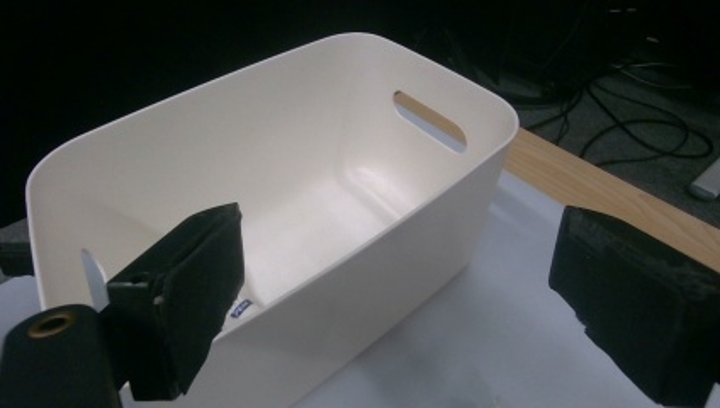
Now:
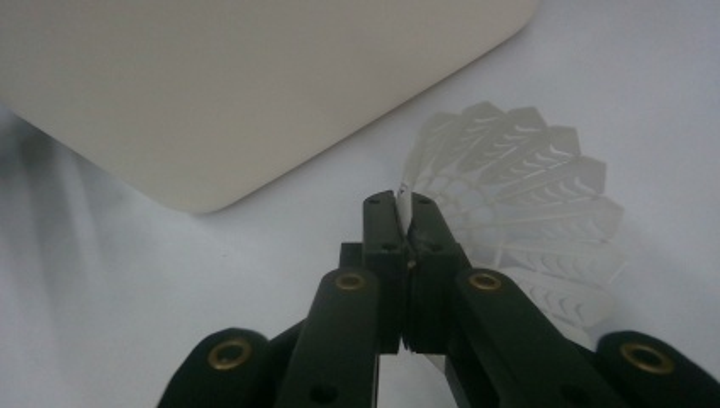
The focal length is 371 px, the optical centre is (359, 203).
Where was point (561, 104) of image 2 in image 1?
[497, 325]
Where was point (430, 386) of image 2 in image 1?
out of view
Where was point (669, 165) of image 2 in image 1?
[572, 376]
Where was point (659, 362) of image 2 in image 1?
on the gripper
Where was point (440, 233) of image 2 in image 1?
out of view
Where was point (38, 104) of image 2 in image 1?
out of view
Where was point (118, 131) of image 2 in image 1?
out of view
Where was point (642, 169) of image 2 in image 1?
[555, 380]
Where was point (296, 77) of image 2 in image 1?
[325, 349]
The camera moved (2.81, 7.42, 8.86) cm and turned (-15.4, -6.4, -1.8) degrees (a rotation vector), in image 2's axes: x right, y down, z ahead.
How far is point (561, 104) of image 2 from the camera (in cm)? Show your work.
Same point in image 1: (497, 325)
Lens distortion: small
Corrected for the turn = (497, 325) rotated by (15.4, 6.4, 1.8) degrees = (535, 229)
Parallax in y = 229 − 104 = 125 px
Pixels from centre = 229 − 203 = 26 px
Depth = (focal length × move down − pixels from centre × move ahead) / parallax = (371 × 7.42 − 26 × 8.86) / 125 = (2752.82 − 230.36) / 125 = 2522.46 / 125 = 20.2 cm
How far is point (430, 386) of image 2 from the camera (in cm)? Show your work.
Same point in image 1: out of view, so can't triangulate
Estimated depth ≈ 14.8 cm
